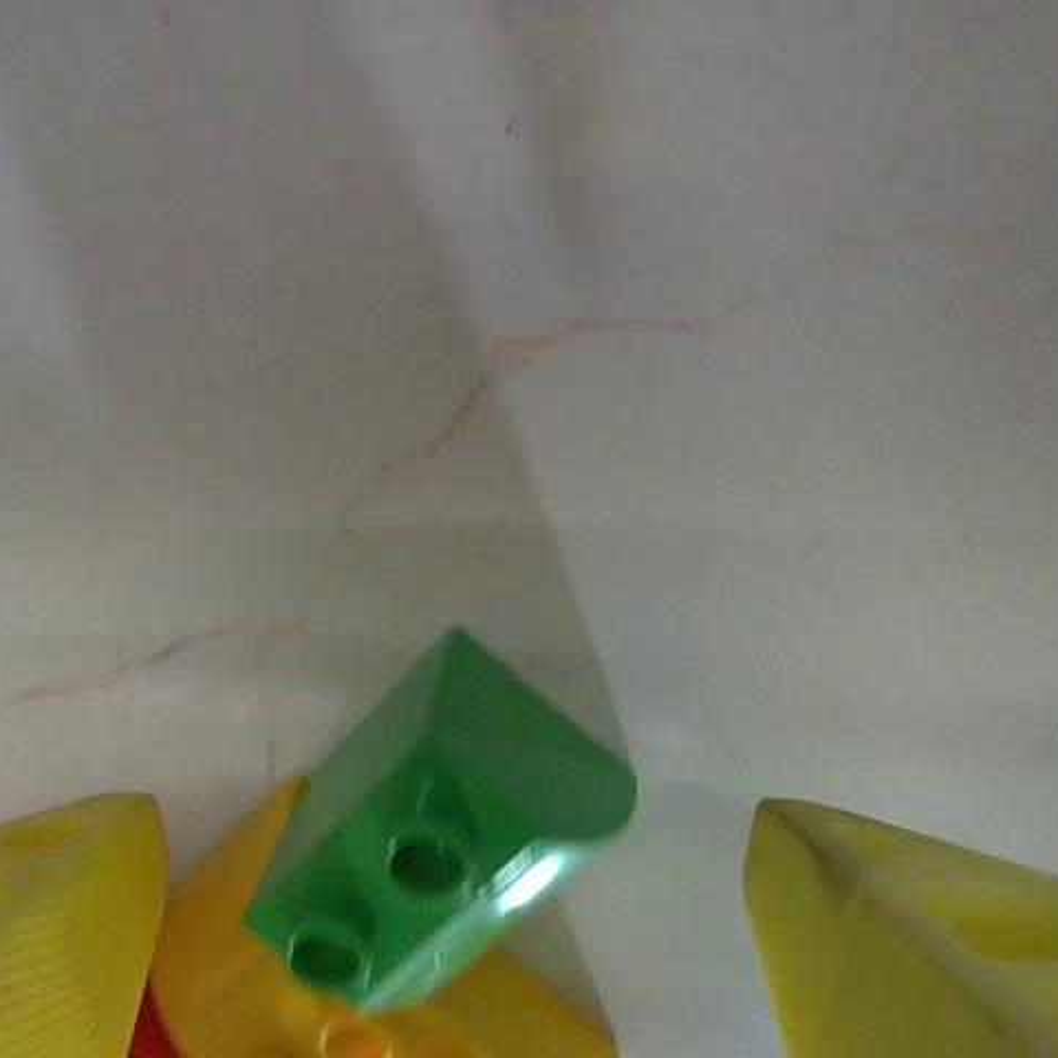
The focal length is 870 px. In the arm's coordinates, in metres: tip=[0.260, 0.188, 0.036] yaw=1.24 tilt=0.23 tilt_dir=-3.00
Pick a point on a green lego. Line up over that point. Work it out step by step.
Green lego: at (463, 799)
Going straight down, the gripper lands at: (460, 838)
Offset right in the picture ≈ 0.001 m
Offset up in the picture ≈ 0.009 m
Picture right, in the arm's axes = (cos(yaw), sin(yaw)) = (cos(1.24), sin(1.24)) = (0.325, 0.946)
Picture up, in the arm's axes = (-sin(yaw), cos(yaw)) = (-0.946, 0.325)
Move = offset right · picture right + offset up · picture up = 0.001 · (0.325, 0.946) + 0.009 · (-0.946, 0.325) = (-0.008, 0.004) m
Goal = tip + move = (0.260, 0.188) + (-0.008, 0.004) = (0.252, 0.192) m
Distance to move = √((-0.008)² + 0.004²) = 0.009 m
Lined up before moving (within 0.02 m)? 0.009 < 0.02, so yes
